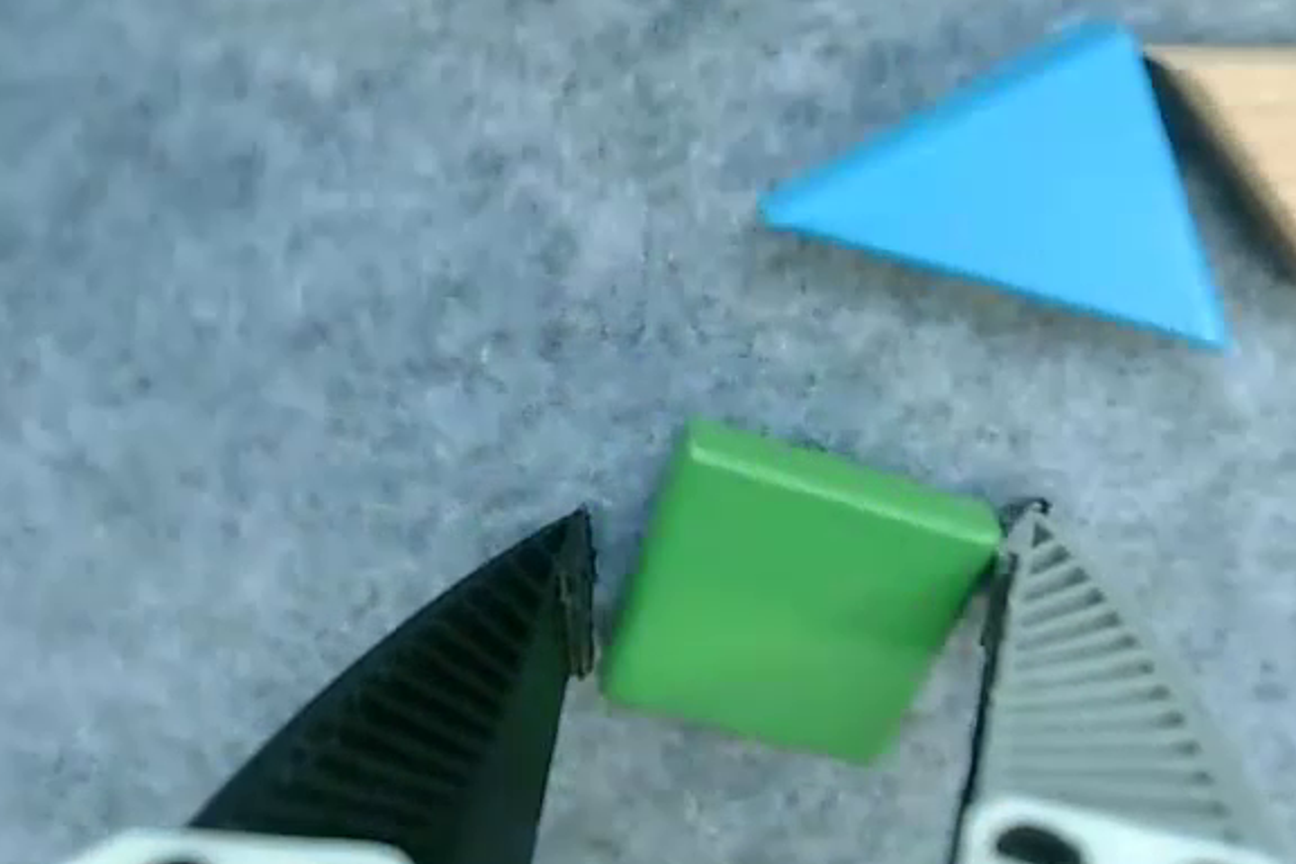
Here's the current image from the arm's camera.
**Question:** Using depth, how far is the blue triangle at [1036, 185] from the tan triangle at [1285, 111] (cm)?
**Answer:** Approximately 2.2 cm.

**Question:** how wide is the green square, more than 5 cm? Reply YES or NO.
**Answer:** NO

